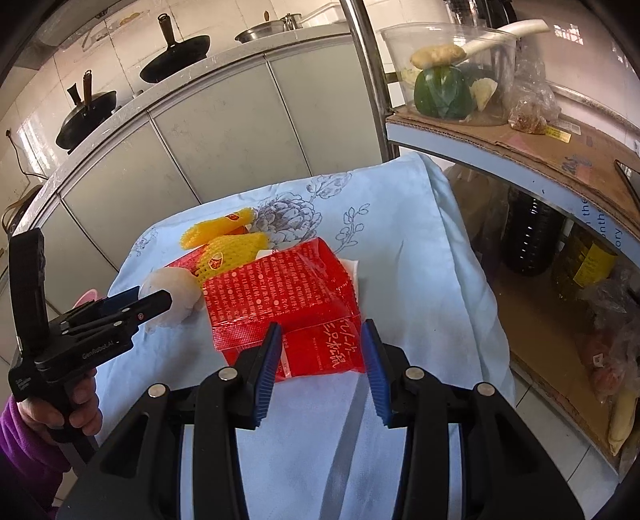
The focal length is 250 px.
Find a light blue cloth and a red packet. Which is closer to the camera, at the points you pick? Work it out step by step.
Light blue cloth: pixel (323, 457), depth ≈ 11.1 cm
Red packet: pixel (301, 287), depth ≈ 13.3 cm
Depths: 11.1 < 13.3
Closer to the camera: light blue cloth
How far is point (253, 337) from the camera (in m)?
0.123
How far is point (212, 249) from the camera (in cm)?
21.8
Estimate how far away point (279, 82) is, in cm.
62.3
